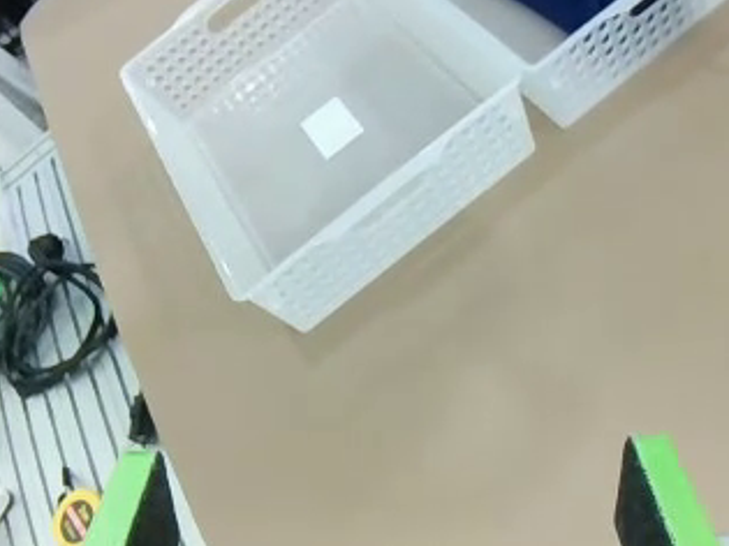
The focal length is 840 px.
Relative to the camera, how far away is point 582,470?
41.9 centimetres

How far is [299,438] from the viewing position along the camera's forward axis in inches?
19.88

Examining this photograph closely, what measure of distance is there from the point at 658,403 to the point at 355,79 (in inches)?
13.60

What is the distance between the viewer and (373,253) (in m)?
0.513

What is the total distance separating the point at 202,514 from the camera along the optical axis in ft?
1.668

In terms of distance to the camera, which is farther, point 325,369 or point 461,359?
point 325,369

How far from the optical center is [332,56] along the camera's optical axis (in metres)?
0.658

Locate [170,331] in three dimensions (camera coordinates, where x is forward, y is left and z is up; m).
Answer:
(0.594, 0.140, -0.043)

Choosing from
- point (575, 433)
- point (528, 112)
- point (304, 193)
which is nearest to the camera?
point (575, 433)

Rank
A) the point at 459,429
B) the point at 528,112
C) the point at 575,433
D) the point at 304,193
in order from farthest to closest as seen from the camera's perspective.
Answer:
the point at 304,193 > the point at 528,112 > the point at 459,429 > the point at 575,433

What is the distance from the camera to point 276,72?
26.82 inches

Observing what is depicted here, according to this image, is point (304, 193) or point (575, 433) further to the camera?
point (304, 193)

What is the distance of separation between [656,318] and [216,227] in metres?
0.280

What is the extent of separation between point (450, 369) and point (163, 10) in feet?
1.743

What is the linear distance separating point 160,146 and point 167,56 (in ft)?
0.403

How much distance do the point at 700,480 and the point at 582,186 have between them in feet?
0.644

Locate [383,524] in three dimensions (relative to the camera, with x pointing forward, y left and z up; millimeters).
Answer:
(454, -10, -140)

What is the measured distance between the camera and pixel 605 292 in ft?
1.513

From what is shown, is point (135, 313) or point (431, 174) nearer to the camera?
point (431, 174)

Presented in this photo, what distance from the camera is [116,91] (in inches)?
30.83

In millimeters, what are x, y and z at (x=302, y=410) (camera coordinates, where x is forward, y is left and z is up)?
(515, 39, -85)

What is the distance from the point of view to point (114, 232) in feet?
2.226

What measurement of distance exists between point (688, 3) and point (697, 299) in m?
0.199
